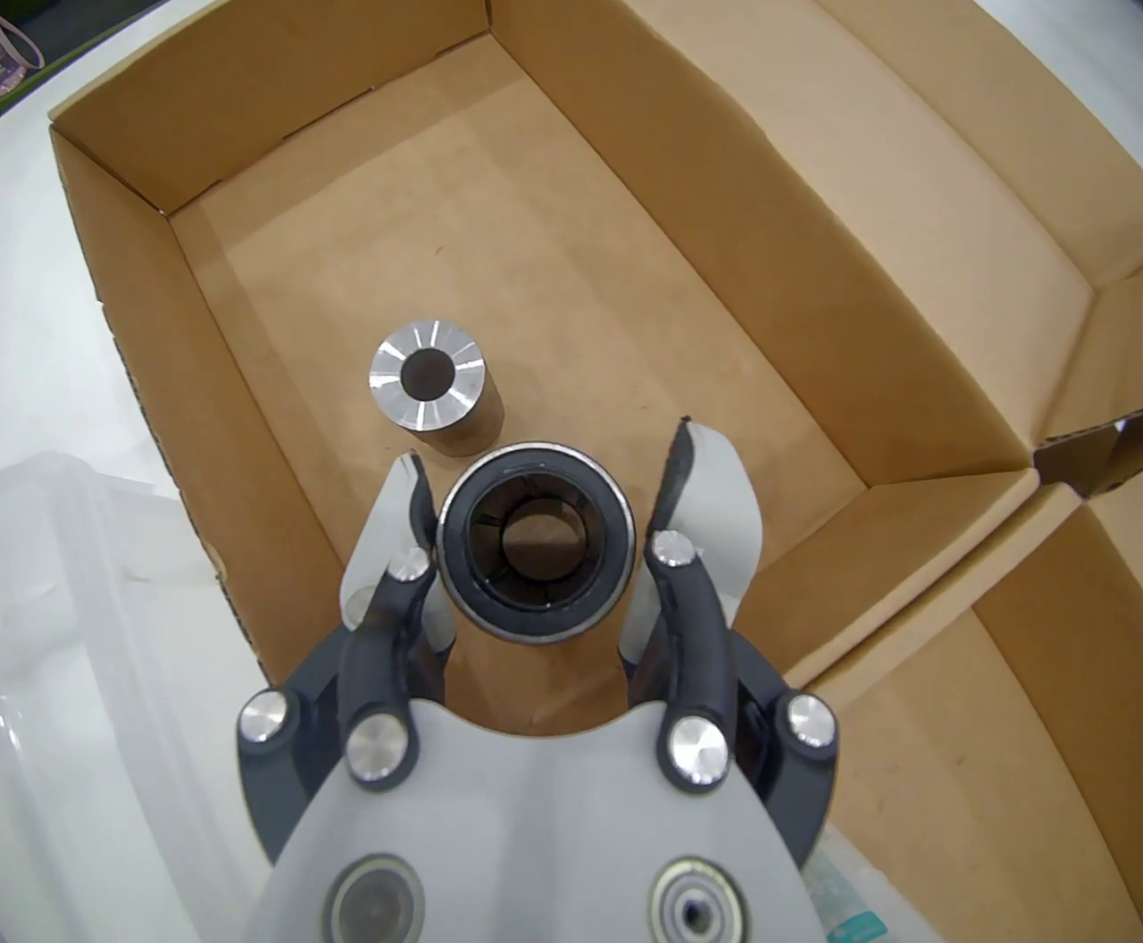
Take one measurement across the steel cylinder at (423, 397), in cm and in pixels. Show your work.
Physical span: about 3.5 cm
Endpoints: (386, 416), (486, 366)
Span in pixels = sqrt((486 - 386)^2 + (416 - 366)^2) = 112 px
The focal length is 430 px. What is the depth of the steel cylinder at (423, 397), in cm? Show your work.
Depth = focal length * physical span / span in pixels = 430 * 3.5 / 112 = 13.4 cm
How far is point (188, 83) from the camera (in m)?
0.169
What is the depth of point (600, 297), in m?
0.191
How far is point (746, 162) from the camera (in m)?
0.140
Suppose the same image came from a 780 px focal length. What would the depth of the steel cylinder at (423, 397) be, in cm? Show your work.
Depth = focal length * physical span / span in pixels = 780 * 3.5 / 112 = 24.4 cm
